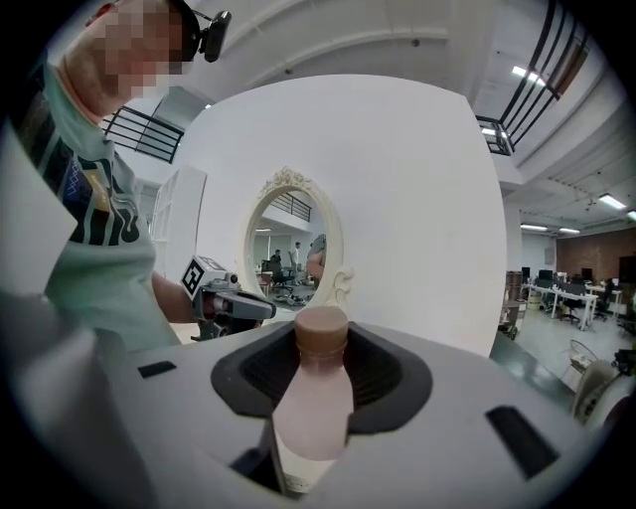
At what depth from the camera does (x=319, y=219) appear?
2.004 ft

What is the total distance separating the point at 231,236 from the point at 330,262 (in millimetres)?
646

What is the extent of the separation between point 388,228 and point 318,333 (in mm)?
494

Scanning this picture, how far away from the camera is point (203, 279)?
22.1 centimetres

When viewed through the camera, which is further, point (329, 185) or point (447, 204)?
point (329, 185)

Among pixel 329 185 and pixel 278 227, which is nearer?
pixel 329 185

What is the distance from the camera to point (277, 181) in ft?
2.149

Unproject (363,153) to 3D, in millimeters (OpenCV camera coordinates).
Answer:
(172, -393, 531)

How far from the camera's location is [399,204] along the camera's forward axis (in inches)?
18.93

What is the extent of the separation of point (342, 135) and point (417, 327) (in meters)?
0.827

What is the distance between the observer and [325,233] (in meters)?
0.597

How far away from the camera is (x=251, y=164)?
781 millimetres

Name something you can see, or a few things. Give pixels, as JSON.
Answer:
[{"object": "small pale pink bottle", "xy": [311, 404]}]

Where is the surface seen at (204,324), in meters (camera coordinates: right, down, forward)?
(-0.215, 0.136, 0.220)

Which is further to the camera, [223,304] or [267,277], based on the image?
[267,277]

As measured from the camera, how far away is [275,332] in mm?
86

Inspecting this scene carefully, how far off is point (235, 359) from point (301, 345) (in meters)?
0.047

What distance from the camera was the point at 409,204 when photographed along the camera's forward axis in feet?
1.536
